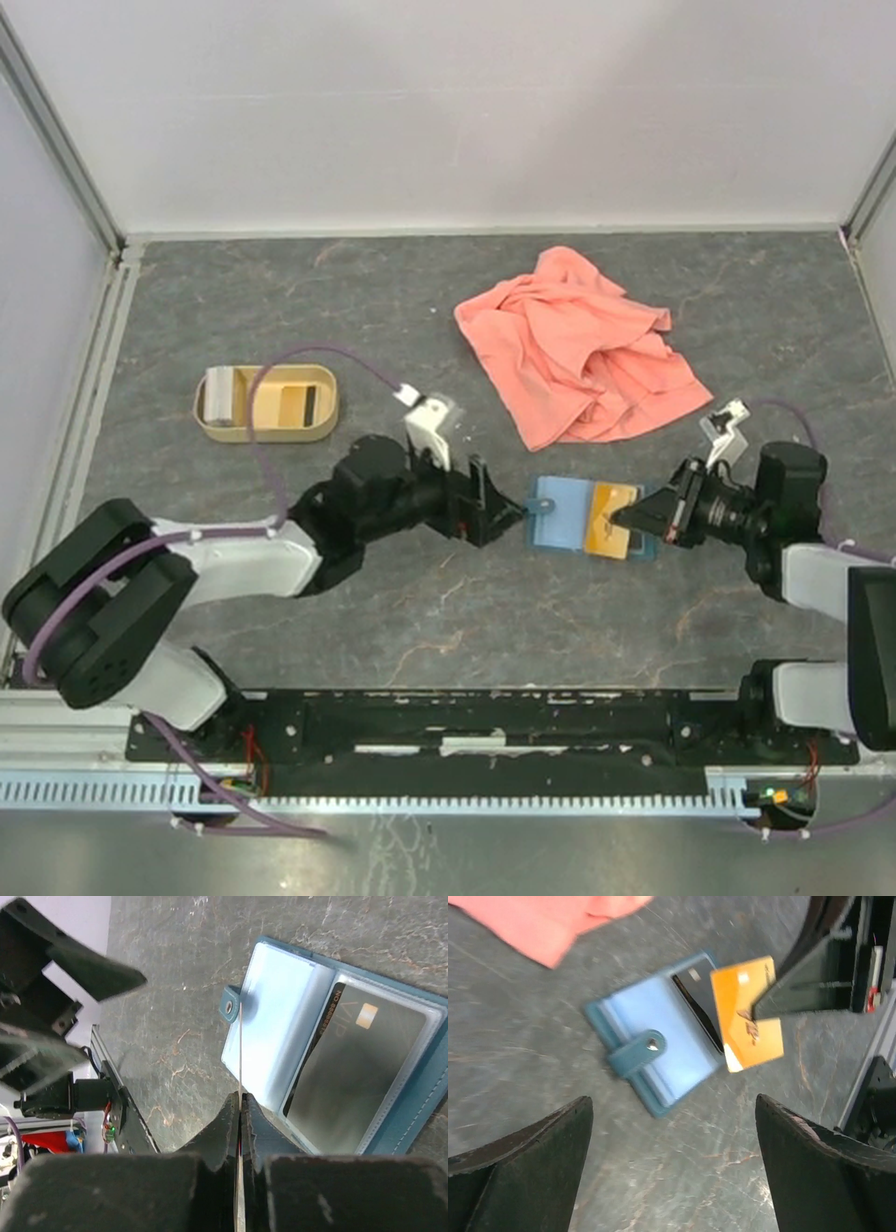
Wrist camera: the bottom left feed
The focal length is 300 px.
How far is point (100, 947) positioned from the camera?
2.501 ft

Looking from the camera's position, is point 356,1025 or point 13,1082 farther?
point 13,1082

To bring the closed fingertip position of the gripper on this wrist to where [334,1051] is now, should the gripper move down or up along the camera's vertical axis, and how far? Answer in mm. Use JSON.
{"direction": "up", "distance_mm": 24}

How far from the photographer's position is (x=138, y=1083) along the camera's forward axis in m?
0.486

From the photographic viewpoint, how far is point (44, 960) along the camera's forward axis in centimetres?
27.2

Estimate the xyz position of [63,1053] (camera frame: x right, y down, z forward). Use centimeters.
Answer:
(-10.8, -0.7, 21.1)

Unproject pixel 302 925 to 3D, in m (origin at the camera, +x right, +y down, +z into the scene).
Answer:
(0.050, -0.088, 0.189)

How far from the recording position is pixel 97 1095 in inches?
22.59

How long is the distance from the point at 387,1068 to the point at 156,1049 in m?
0.327

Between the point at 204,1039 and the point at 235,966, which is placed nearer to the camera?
the point at 235,966

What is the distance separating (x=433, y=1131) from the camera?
12.2cm

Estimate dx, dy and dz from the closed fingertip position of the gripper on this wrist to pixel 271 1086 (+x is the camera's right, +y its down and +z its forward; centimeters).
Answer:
(2.2, -0.3, 4.6)

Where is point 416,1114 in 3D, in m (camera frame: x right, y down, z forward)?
(0.083, 0.022, 0.125)

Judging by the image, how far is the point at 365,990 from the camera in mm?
142

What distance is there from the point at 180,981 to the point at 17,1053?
0.602ft

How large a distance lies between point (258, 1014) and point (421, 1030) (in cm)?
10.6

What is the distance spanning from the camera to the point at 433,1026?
0.116 m

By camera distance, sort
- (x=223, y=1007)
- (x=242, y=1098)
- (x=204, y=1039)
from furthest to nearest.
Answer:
(x=204, y=1039)
(x=223, y=1007)
(x=242, y=1098)

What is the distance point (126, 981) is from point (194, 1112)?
14.0 cm

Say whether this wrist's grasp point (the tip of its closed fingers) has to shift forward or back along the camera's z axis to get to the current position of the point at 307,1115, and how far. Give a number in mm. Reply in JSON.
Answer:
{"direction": "forward", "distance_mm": 21}

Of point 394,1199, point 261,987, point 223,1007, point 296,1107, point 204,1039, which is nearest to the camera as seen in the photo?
point 394,1199

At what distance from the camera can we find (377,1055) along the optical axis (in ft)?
0.445

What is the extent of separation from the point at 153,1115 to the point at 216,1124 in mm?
335

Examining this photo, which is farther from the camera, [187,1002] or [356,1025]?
[187,1002]

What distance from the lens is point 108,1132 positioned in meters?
0.589

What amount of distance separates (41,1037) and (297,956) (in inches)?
6.83

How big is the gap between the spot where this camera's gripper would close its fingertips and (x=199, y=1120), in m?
0.163
